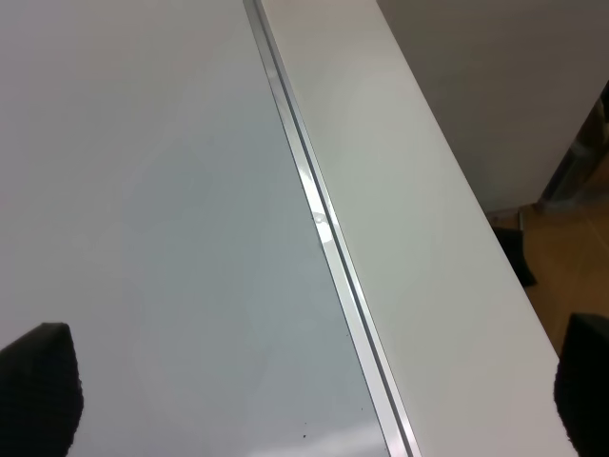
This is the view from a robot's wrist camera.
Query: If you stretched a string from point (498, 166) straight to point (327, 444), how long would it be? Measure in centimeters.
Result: 87.6 cm
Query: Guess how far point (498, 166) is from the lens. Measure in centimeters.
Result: 109.9 cm
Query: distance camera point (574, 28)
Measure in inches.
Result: 32.7 in
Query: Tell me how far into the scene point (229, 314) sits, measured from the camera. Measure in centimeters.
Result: 39.0 cm
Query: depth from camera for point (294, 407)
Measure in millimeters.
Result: 352 mm
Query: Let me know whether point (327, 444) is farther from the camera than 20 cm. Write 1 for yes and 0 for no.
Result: 1
